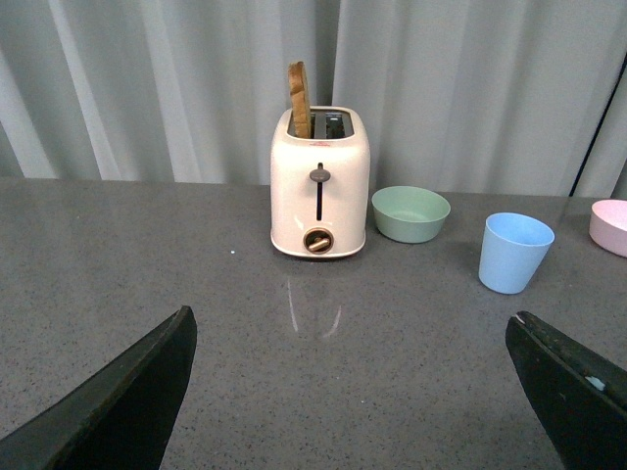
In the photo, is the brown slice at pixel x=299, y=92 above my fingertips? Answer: yes
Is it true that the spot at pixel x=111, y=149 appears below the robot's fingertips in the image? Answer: no
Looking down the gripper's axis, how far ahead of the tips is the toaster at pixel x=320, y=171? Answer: 35.5 cm
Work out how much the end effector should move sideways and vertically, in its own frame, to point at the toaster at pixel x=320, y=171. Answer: 0.1 cm to the right and 8.9 cm down
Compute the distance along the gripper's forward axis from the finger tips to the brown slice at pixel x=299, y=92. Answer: 44.4 cm
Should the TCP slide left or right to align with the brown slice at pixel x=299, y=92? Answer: left
